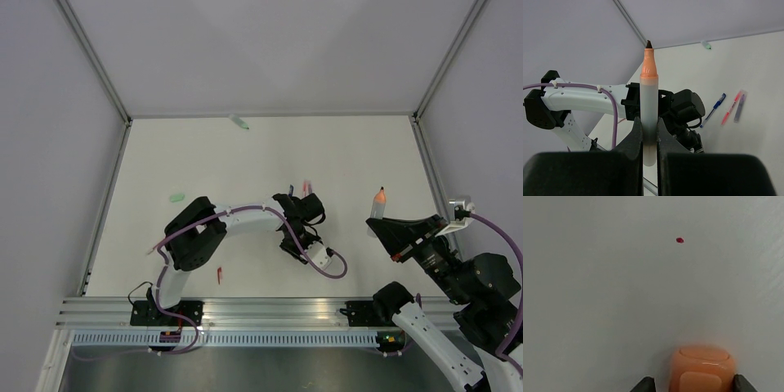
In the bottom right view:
Q: What distance separates the spot at (655, 358) from the camera?
A: About 14.7 cm.
Q: dist the spot at (524, 261) to the spot at (655, 358)?
A: About 5.9 cm.
Q: Looking at this photo, what's the depth of the spot at (760, 311)?
A: About 13.6 cm.
Q: Distance of the spot at (611, 204) from the lens?
A: About 13.4 cm.
Q: Find the distance between the spot at (557, 327) and the camera.
A: About 15.0 cm.
Q: what is distance of the spot at (557, 248) to the camera
A: About 14.1 cm.
